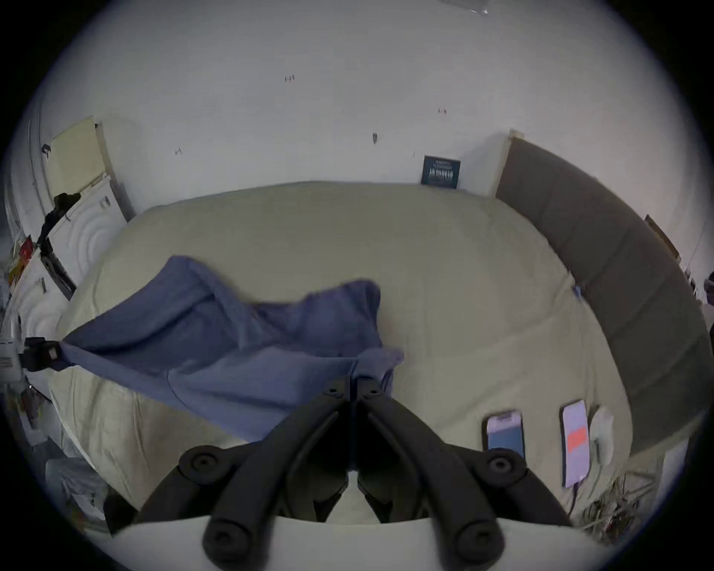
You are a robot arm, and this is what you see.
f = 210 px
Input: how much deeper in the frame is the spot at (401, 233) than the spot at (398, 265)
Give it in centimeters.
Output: approx. 9.1 cm
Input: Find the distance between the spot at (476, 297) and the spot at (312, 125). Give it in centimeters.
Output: approx. 83.1 cm
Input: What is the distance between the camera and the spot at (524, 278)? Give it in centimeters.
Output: approx. 42.1 cm
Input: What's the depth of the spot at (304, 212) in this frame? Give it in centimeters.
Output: approx. 62.8 cm
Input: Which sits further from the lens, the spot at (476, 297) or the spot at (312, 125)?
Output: the spot at (312, 125)
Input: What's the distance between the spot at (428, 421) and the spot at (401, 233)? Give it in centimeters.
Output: approx. 45.0 cm
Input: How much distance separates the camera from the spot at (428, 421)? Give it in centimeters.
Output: approx. 25.3 cm
